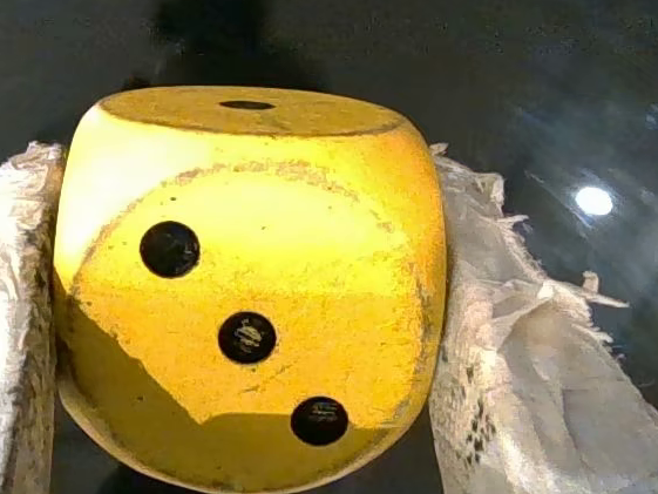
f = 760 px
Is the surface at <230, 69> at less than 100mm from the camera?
No
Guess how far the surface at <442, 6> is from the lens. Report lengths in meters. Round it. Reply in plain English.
The surface at <442, 6> sits 0.22m from the camera.
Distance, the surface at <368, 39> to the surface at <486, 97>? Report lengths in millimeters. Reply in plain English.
From the surface at <368, 39> to the surface at <486, 97> it is 38mm.
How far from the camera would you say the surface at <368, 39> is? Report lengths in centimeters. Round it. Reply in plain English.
The surface at <368, 39> lies at roughly 22cm from the camera.
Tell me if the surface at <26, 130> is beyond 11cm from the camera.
Yes
